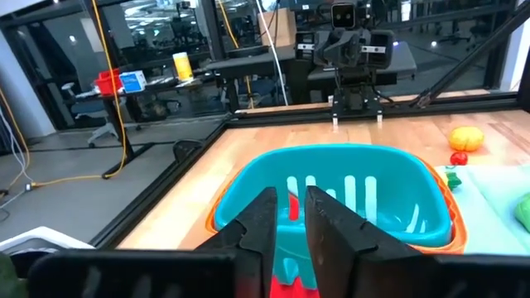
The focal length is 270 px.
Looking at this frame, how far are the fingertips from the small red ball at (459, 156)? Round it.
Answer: 44 cm
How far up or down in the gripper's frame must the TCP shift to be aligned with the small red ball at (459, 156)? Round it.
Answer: down by 10 cm
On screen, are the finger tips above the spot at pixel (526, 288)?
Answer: yes
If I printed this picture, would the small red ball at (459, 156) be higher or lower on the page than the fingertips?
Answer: higher
